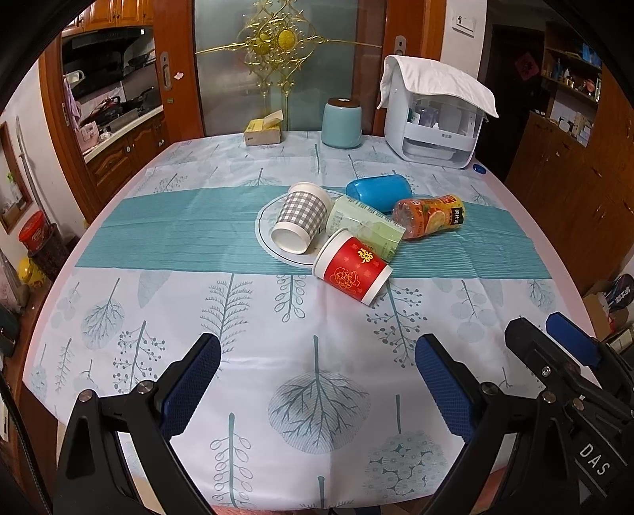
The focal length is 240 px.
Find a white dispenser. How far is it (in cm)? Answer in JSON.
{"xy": [436, 131], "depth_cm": 49.3}
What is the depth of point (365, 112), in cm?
70.5
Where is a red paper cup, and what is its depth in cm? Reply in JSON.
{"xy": [353, 271], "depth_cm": 26.3}
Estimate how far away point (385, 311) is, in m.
0.288
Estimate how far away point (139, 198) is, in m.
0.453
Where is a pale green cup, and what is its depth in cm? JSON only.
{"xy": [365, 230], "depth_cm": 31.4}
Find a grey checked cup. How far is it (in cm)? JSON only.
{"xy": [301, 224], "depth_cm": 31.1}
